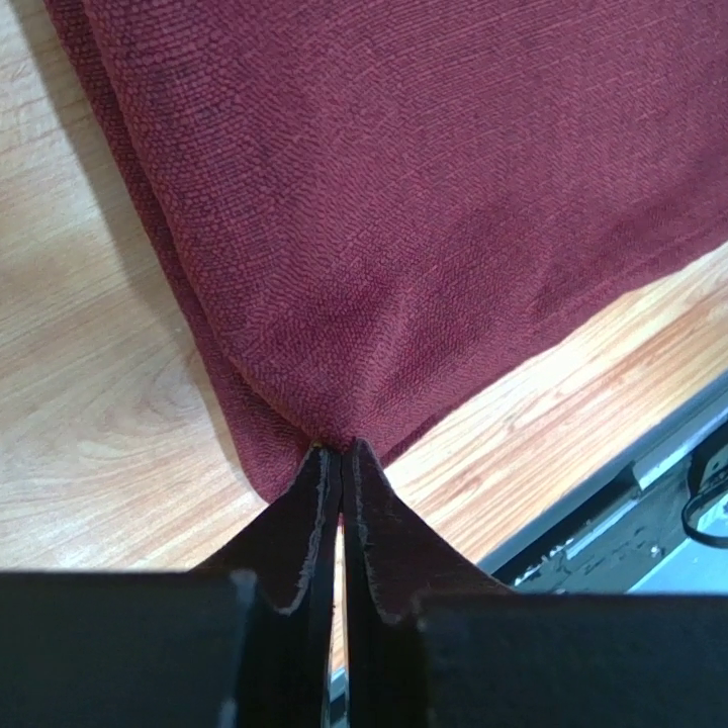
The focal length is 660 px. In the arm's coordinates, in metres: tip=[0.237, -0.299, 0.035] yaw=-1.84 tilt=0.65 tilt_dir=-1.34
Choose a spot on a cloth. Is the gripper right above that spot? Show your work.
Cloth: pixel (423, 170)
Spot straight below the gripper: (313, 425)
Error right in the picture ≈ 0.034 m
Error up in the picture ≈ 0.054 m
Picture right, in the arm's axes = (cos(yaw), sin(yaw)) = (cos(-1.84), sin(-1.84)) = (-0.266, -0.964)
Picture up, in the arm's axes = (-sin(yaw), cos(yaw)) = (0.964, -0.266)
Move = error right · picture right + error up · picture up = 0.034 · (-0.266, -0.964) + 0.054 · (0.964, -0.266) = (0.043, -0.047) m
Target = tip + move = (0.237, -0.299) + (0.043, -0.047) = (0.280, -0.346) m
Distance to move = √(0.043² + (-0.047)²) = 0.064 m
Lined up (within 0.02 m)? 0.064 ≥ 0.02, so no
